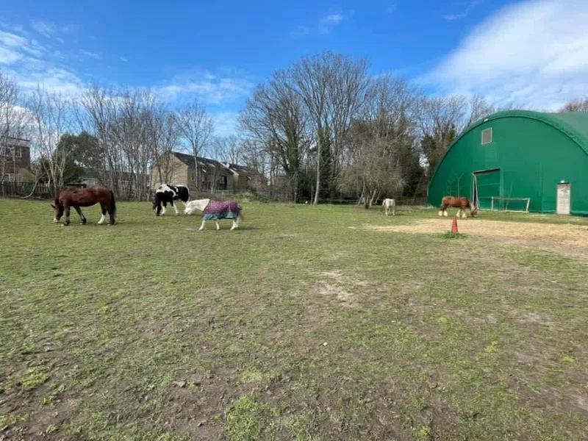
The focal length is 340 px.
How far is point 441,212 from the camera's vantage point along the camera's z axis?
19891 millimetres

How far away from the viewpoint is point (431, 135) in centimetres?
4200

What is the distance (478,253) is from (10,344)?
7.50 metres

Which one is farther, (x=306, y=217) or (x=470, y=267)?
(x=306, y=217)

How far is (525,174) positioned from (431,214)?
7.36 m

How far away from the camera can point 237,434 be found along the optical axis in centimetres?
174

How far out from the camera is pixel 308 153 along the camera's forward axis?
3822cm

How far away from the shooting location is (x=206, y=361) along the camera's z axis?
8.04 ft

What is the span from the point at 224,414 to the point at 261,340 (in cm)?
94

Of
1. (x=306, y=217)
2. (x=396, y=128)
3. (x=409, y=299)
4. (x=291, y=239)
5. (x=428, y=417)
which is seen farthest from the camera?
(x=396, y=128)

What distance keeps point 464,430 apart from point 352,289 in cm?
258

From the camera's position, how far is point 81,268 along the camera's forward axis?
16.9 feet

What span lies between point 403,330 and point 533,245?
730 cm

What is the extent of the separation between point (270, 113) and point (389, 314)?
36211 millimetres

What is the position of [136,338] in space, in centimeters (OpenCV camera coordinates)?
(-130, 98, 281)

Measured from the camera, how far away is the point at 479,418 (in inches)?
73.7

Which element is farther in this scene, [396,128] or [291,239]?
[396,128]

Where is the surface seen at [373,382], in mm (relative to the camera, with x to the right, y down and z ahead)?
(513, 1051, 2205)

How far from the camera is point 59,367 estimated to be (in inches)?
92.2

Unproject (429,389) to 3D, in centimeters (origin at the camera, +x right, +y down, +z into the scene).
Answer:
(85, 106, 214)

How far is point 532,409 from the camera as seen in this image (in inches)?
76.8

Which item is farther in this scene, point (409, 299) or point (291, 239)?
point (291, 239)

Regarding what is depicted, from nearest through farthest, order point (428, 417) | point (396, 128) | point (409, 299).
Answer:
point (428, 417) < point (409, 299) < point (396, 128)
